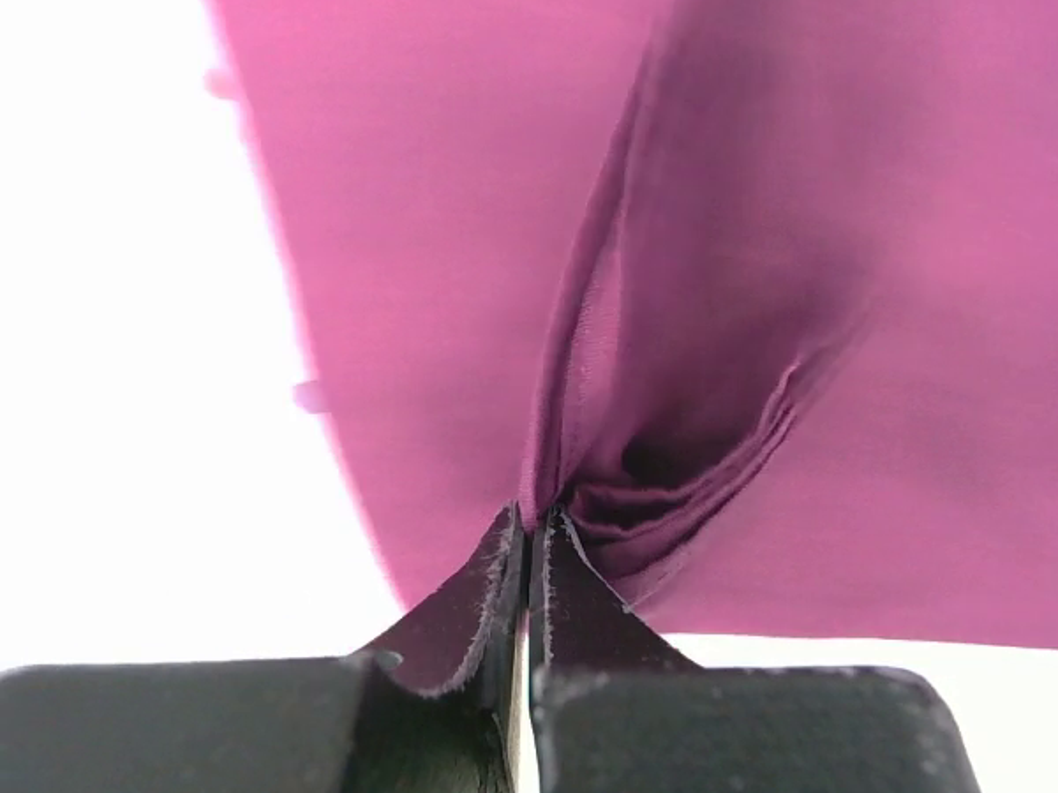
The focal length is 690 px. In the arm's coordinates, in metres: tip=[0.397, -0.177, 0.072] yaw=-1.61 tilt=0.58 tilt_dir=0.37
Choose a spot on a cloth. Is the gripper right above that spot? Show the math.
Cloth: pixel (582, 501)
Spot straight below the gripper: (560, 475)
Gap right in the image: about 0.006 m
Gap up in the image: about -0.005 m
Image right, in the arm's axes = (cos(yaw), sin(yaw)) = (cos(-1.61), sin(-1.61)) = (-0.039, -0.999)
Image up, in the arm's axes = (-sin(yaw), cos(yaw)) = (0.999, -0.039)
Move = gap right * image right + gap up * image up = 0.006 * (-0.039, -0.999) + (-0.005) * (0.999, -0.039) = (-0.005, -0.006) m
Target = tip + move = (0.397, -0.177) + (-0.005, -0.006) = (0.392, -0.183) m
Length of the move = sqrt((-0.005)^2 + (-0.006)^2) = 0.008 m
Lined up (within 0.02 m)? 0.008 < 0.02, so yes
